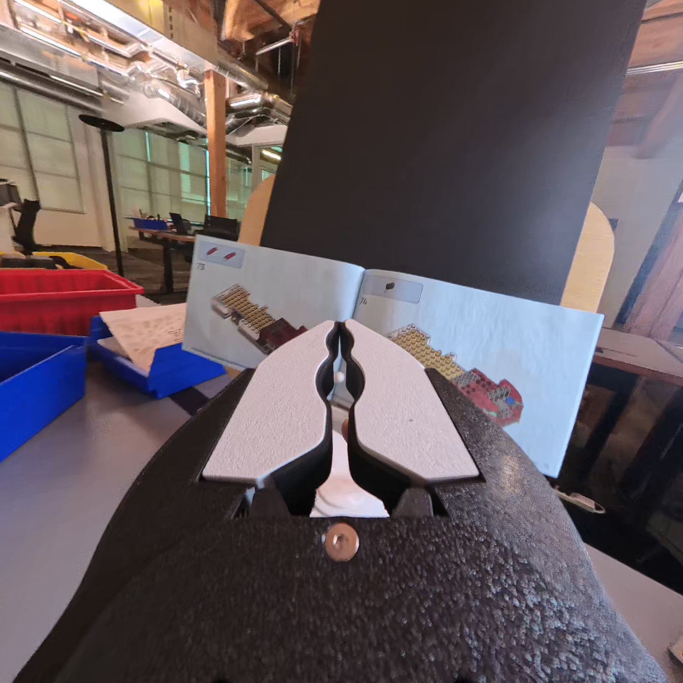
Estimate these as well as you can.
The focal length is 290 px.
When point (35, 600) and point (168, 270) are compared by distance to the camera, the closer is point (35, 600).
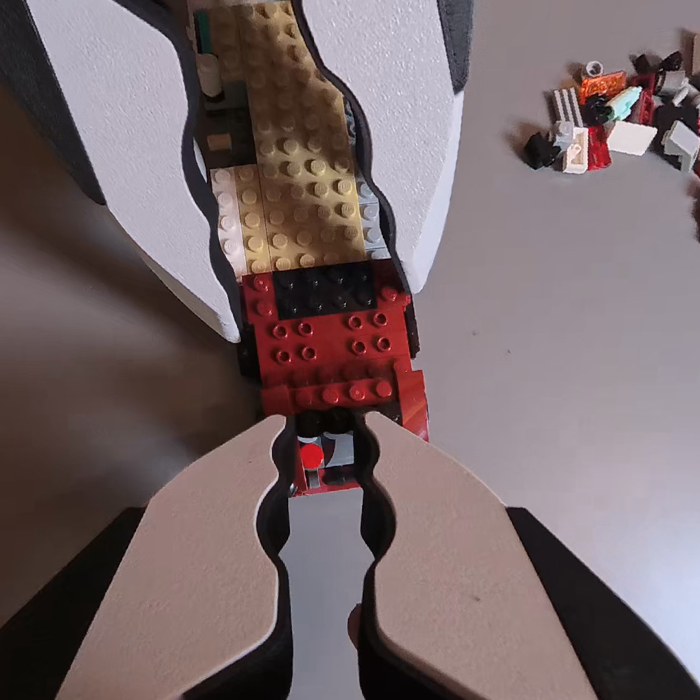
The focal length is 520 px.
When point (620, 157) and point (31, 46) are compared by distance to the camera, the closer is point (31, 46).
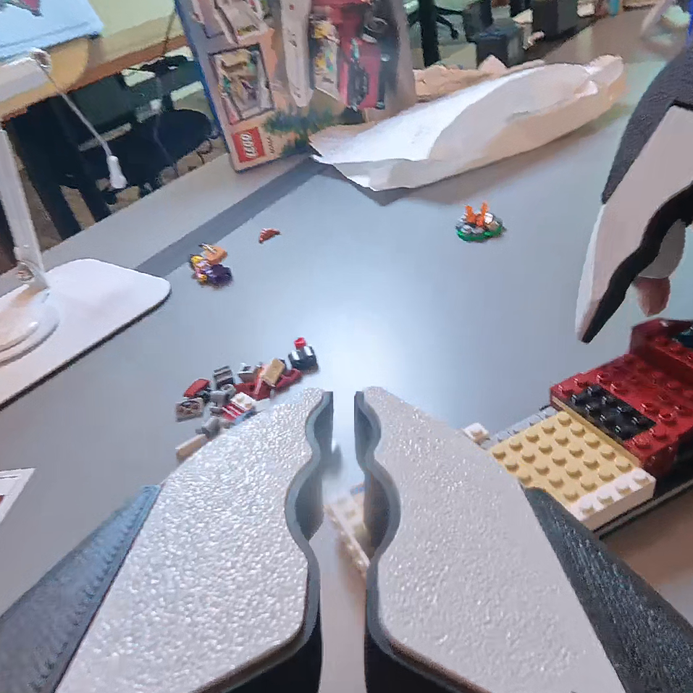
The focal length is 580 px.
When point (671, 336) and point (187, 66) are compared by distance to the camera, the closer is point (671, 336).
